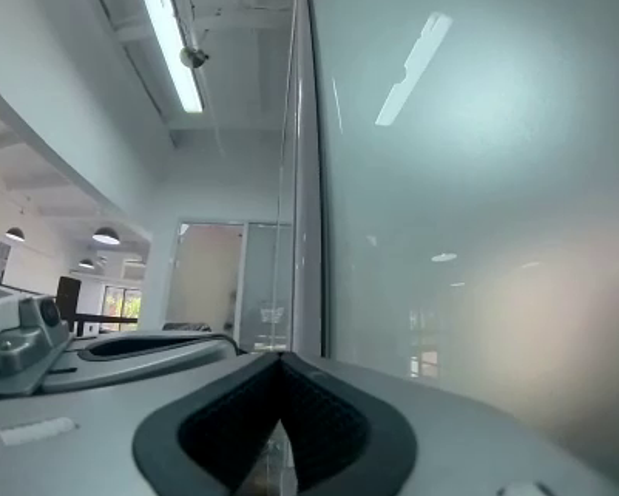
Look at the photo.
- true distance pixel (233,39) to pixel (167,155): 2.3 m.
- pixel (164,93) z-depth: 2.4 m.
- nearest to cam (pixel (198,255)|pixel (165,81)): Pixel (165,81).
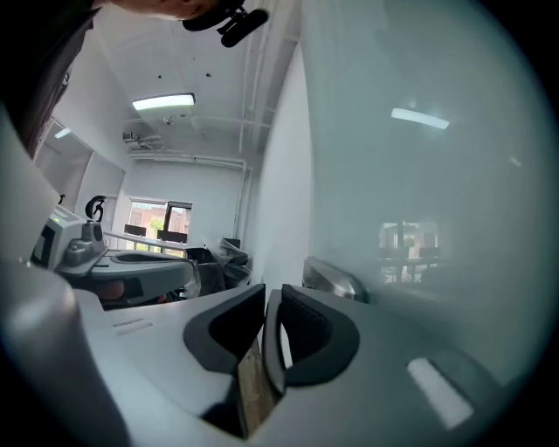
- true distance pixel (240,163) to pixel (232,213): 1.3 m.
- pixel (178,195) z-depth: 3.0 m.
- nearest to cam (pixel (201,250)|pixel (168,185)): Pixel (201,250).
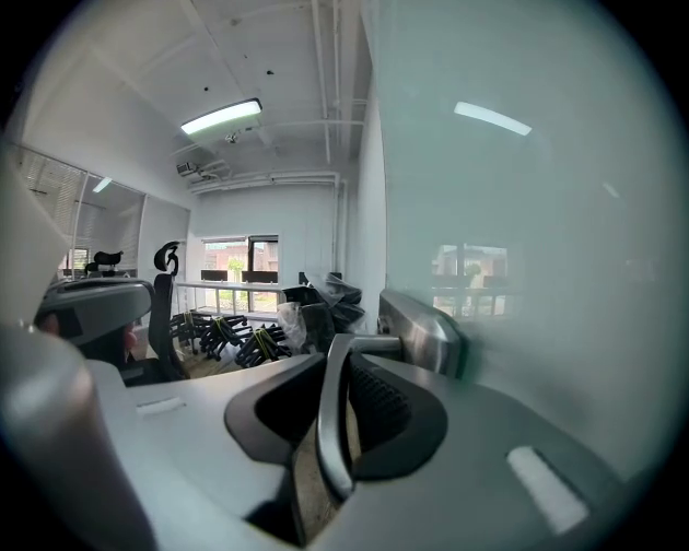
- true distance pixel (302,186) to pixel (296,257): 1.6 m.
- pixel (266,211) z-depth: 3.3 m.
- nearest to cam (pixel (320,282)|pixel (302,186)): Pixel (320,282).
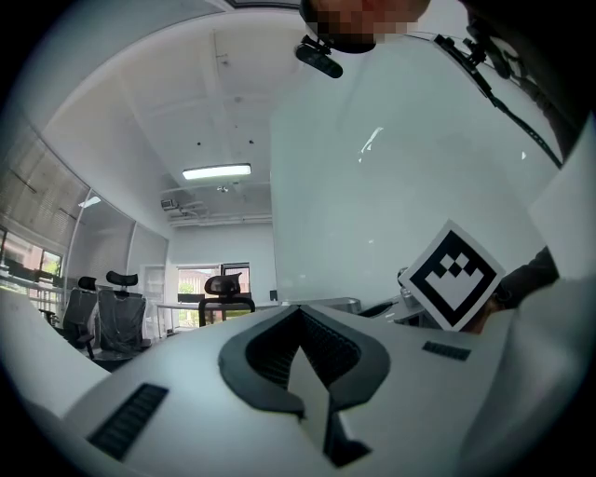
- true distance pixel (196,238) to pixel (223,292): 3.5 m.
- pixel (188,267) z-depth: 3.3 m.
- nearest to cam (pixel (223,292)|pixel (252,194)): Pixel (223,292).
